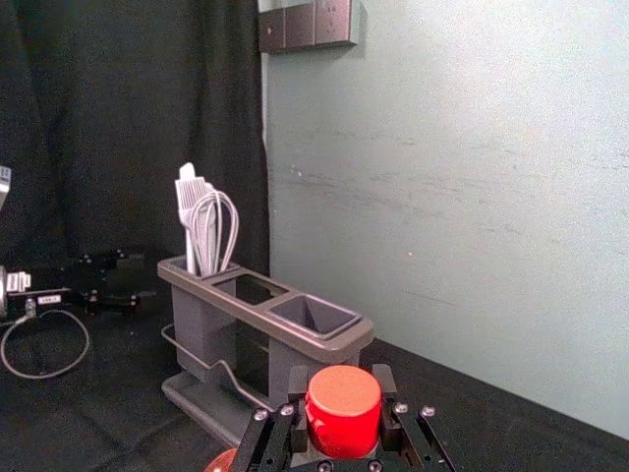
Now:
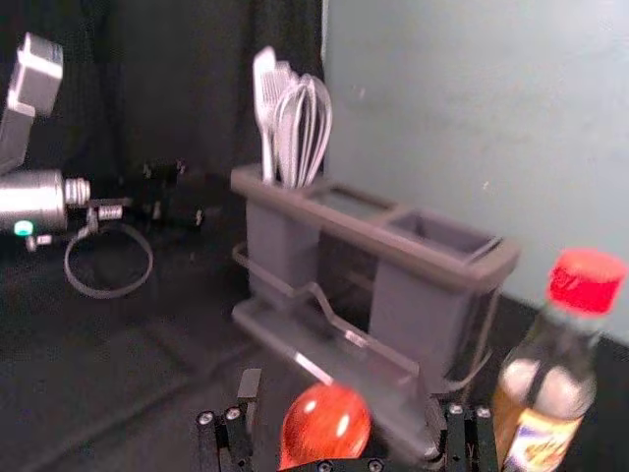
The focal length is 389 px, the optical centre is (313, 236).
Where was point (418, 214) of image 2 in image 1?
[303, 298]
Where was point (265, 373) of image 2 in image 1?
[186, 442]
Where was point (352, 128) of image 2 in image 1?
[293, 203]
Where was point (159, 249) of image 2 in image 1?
[97, 330]
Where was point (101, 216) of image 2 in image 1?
[40, 305]
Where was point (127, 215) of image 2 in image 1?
[66, 301]
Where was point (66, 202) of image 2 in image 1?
[6, 293]
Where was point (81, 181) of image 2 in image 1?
[22, 274]
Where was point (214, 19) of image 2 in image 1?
[164, 113]
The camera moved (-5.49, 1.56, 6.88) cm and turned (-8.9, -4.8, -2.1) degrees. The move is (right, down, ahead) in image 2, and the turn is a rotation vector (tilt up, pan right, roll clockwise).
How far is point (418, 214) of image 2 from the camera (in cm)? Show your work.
In image 1: (303, 298)
Lens distortion: small
Corrected for the turn = (303, 298) rotated by (8.9, 4.8, 2.1) degrees = (334, 237)
Shift in x = 334 − 418 = -84 px
Pixels from centre = 334 − 313 = 21 px
Depth = (focal length × move right − pixels from centre × move ahead) / shift = (389 × (-5.49) − 21 × 6.88) / (-84) = (-2135.61 − 144.48) / (-84) = -2280.09 / (-84) = 27.1 cm
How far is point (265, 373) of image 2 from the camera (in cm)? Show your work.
In image 1: (186, 442)
Lens distortion: small
Corrected for the turn = (186, 442) rotated by (8.9, 4.8, 2.1) degrees = (222, 363)
Shift in x = 222 − 265 = -43 px
Pixels from centre = 222 − 313 = -91 px
Depth = (focal length × move right − pixels from centre × move ahead) / shift = (389 × (-5.49) − (-91) × 6.88) / (-43) = (-2135.61 − (-626.08)) / (-43) = -1509.53 / (-43) = 35.1 cm
